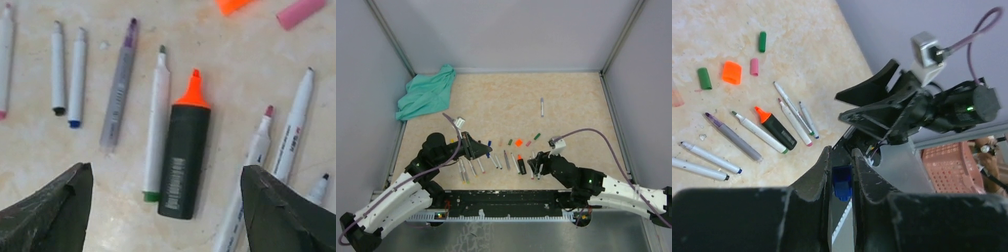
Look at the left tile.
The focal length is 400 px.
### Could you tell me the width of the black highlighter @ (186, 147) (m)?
roughly 0.027 m

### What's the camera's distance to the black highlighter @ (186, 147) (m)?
roughly 0.259 m

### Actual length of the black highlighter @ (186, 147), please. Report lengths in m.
roughly 0.099 m

